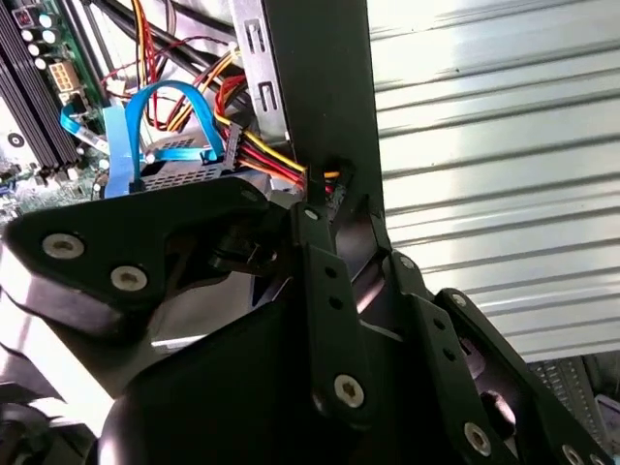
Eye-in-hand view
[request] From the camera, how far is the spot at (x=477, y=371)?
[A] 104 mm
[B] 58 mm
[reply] [A]
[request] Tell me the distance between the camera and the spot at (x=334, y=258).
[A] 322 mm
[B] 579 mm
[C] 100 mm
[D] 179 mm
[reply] [C]
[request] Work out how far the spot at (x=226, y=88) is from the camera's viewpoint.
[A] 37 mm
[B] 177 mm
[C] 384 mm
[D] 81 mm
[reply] [B]
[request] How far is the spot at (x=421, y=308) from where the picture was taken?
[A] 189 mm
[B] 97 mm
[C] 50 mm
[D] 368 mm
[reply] [B]
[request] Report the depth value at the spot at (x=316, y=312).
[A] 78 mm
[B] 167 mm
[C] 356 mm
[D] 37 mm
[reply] [A]
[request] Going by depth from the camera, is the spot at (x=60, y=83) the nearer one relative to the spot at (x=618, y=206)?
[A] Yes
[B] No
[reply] [A]
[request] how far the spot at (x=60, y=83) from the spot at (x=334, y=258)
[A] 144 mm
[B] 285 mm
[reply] [B]
